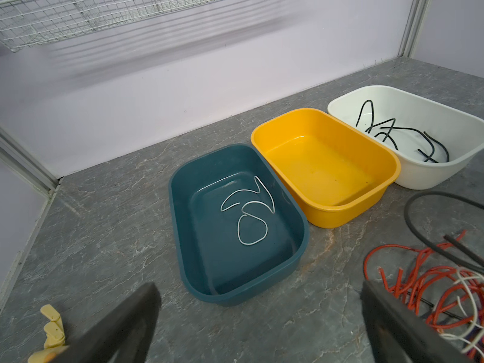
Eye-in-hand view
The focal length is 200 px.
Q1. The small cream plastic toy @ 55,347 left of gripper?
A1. yep

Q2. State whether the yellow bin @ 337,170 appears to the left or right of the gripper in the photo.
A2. right

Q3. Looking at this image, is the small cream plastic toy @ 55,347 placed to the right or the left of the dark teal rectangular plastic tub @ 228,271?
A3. left

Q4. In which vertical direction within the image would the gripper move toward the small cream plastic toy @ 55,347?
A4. down

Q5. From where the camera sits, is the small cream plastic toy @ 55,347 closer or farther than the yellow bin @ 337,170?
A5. closer

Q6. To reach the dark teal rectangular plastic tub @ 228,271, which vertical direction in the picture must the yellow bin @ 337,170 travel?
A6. down

